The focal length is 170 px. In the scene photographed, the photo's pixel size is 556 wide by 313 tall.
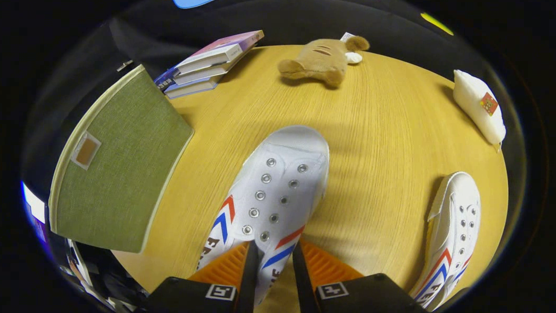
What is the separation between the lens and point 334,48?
28.9 cm

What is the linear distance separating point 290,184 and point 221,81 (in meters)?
0.403

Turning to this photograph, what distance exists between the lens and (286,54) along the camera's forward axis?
44.5 centimetres

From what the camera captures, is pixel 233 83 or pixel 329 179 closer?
pixel 329 179

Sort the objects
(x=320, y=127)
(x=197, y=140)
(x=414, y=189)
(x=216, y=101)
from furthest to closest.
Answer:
(x=216, y=101)
(x=197, y=140)
(x=320, y=127)
(x=414, y=189)

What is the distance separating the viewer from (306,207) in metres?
0.125

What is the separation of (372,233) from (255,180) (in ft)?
0.460

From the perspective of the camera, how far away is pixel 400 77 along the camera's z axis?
0.295m

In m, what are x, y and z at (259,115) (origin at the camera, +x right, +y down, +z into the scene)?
(-0.032, -0.081, 0.286)

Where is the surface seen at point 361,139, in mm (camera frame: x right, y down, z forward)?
(114, -29, 218)

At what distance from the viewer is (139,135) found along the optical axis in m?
0.184

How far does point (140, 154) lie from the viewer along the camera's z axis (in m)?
0.192

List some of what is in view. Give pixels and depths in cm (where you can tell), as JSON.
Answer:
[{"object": "wooden table", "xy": [382, 129], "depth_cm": 22.0}, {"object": "white padded pouch", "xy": [479, 113]}, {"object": "green fabric storage box", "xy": [119, 166]}, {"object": "brown plush toy", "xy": [321, 61], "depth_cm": 26.7}, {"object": "white canvas shoe", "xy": [276, 187], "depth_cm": 13.7}]

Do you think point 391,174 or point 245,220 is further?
point 391,174

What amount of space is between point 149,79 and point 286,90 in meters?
0.245

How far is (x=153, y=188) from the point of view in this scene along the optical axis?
0.219 meters

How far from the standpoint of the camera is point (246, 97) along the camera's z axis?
1.076 feet

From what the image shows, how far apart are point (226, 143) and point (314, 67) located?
0.219 metres
